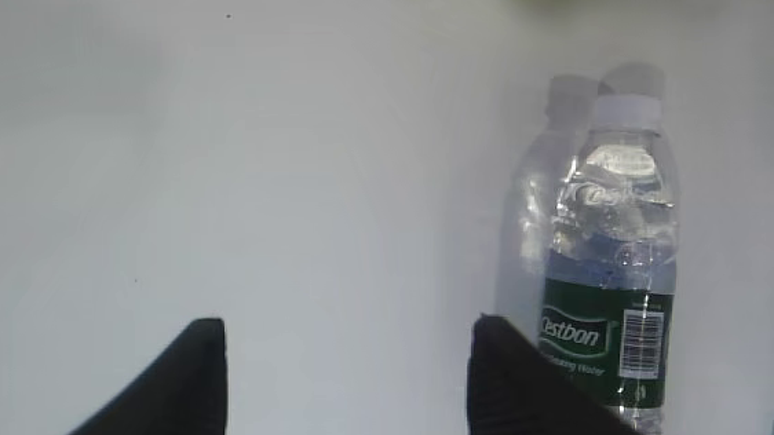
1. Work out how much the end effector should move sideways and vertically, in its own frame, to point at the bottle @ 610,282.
0.13 m to the right; 0.08 m down
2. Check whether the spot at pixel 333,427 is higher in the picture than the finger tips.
no
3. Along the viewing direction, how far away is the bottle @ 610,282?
0.32 m
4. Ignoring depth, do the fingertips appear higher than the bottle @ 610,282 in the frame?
no
